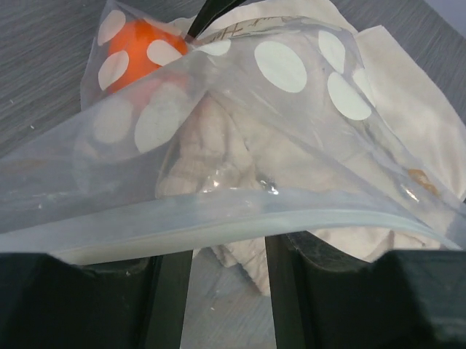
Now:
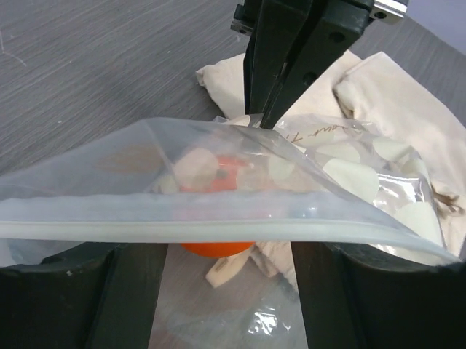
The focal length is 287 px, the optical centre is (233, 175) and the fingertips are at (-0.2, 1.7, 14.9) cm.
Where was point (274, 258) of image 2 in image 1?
[232, 247]
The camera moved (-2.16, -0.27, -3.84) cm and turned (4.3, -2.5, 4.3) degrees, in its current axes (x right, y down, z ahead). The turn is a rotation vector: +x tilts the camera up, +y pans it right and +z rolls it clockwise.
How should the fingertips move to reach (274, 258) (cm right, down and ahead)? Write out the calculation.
In image 1: (232, 247)
Lens distortion: small
Corrected for the turn = (232, 247) rotated by (-4.3, 2.5, -4.3) degrees = (251, 270)
Parallax in x = 251 - 274 = -23 px
Pixels from centre = 251 - 233 = 18 px
Depth = (focal length × move right - pixels from centre × move ahead) / parallax = (287 × (-2.16) - 18 × (-3.84)) / (-23) = (-619.92 - (-69.12)) / (-23) = -550.8 / (-23) = 23.9 cm
Right of the camera = (x - centre x) × depth / focal length = (274 - 233) × 23.9 / 287 = 3.4 cm
Down from the camera = (y - centre y) × depth / focal length = (258 - 175) × 23.9 / 287 = 6.9 cm
Offset = (right, down, depth) - fingertips = (3.4, 6.9, 23.9) - (-0.2, 1.7, 14.9) = (3.6, 5.2, 9.0) cm
Would the fingertips close on that exact spot? no
